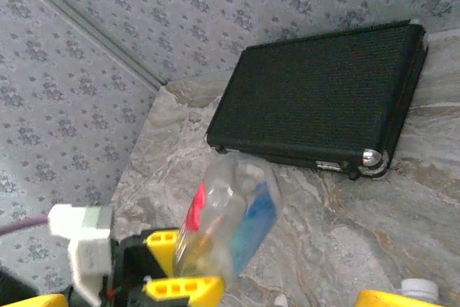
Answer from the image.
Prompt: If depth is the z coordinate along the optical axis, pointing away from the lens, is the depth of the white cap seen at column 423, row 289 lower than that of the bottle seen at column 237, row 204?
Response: no

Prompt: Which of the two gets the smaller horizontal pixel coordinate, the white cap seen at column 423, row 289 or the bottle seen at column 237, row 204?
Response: the bottle

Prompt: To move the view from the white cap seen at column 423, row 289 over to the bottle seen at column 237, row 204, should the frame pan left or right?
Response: left

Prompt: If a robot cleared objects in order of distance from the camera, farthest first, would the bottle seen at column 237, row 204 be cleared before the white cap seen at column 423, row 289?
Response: no

